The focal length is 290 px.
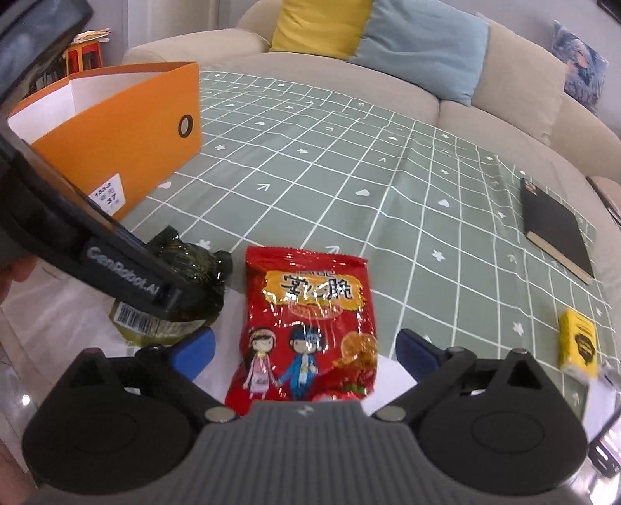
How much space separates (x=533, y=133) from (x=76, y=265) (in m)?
1.190

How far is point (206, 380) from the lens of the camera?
16.0cm

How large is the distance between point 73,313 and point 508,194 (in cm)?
56.1

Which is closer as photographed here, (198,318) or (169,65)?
(198,318)

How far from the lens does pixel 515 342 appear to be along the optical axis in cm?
20.2

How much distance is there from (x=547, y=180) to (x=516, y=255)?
0.406 meters

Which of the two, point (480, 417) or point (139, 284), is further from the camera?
point (139, 284)

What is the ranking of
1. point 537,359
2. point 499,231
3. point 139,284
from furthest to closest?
point 499,231 > point 537,359 > point 139,284

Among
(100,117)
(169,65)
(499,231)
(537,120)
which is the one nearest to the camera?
(100,117)

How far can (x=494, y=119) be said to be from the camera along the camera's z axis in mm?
700

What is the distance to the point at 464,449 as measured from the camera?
0.041 m

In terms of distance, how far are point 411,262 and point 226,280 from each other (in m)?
0.157

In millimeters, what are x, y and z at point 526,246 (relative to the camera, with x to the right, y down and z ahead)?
(282, -21, 295)

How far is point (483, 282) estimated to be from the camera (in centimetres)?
24.4

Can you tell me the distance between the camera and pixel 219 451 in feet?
0.142

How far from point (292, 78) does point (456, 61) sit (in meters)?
0.558

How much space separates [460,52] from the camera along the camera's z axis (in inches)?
26.19

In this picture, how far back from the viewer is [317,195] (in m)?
0.294

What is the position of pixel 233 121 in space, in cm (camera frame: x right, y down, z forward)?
(-11.4, -22.1, 40.6)

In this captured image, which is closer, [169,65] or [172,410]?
[172,410]

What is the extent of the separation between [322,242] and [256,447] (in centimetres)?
21.1

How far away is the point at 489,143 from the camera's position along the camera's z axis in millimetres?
532

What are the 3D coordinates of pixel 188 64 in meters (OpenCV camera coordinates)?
(-0.124, -0.207, 0.235)
